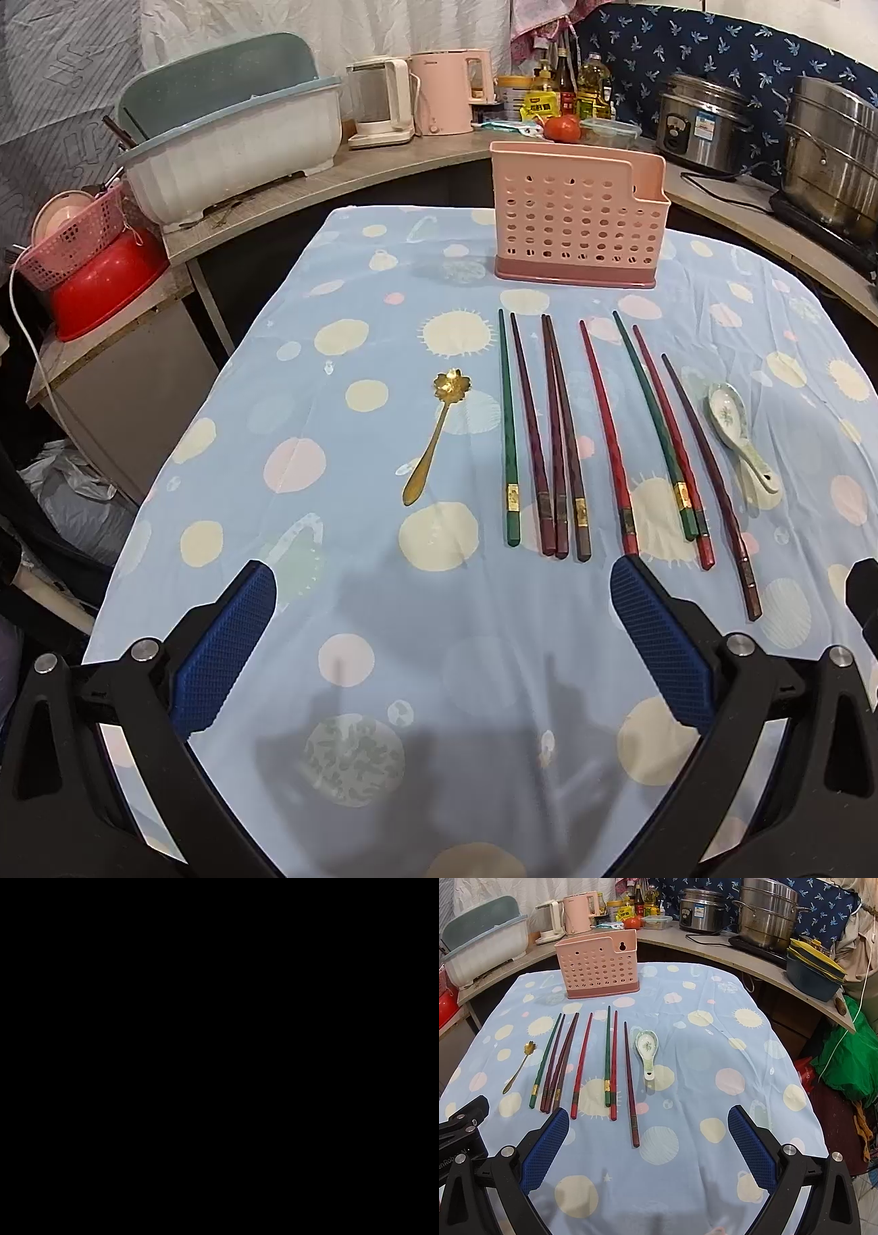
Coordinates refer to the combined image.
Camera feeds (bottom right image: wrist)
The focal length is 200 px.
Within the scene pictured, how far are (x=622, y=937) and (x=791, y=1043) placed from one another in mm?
781

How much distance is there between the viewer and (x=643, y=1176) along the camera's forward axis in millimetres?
187

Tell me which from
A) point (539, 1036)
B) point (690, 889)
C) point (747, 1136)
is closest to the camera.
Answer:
point (747, 1136)

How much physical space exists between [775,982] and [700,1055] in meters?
0.46

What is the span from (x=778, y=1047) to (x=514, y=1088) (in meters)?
0.47

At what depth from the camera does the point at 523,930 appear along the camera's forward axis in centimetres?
53.6

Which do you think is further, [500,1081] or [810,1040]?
[810,1040]

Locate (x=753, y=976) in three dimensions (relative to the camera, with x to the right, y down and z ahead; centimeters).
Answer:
(34.2, -28.1, 60.0)

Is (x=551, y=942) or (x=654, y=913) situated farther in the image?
(x=654, y=913)

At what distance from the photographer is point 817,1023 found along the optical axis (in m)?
0.58

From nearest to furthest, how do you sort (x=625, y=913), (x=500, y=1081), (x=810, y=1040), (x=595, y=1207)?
(x=595, y=1207), (x=500, y=1081), (x=810, y=1040), (x=625, y=913)

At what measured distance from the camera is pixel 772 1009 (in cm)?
69.7

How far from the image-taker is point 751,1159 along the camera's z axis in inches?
3.11

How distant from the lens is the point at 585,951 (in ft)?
1.20

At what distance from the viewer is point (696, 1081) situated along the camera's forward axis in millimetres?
282

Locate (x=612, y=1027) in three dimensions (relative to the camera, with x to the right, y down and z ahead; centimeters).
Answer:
(-8.7, -5.5, 36.5)

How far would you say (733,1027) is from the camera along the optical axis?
363 mm

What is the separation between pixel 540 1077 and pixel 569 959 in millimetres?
271

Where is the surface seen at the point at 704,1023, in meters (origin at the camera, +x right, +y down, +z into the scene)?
(0.089, -0.063, 0.367)

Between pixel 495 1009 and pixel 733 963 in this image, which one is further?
pixel 733 963

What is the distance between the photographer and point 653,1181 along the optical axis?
0.18m

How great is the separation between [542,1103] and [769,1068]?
0.35 m
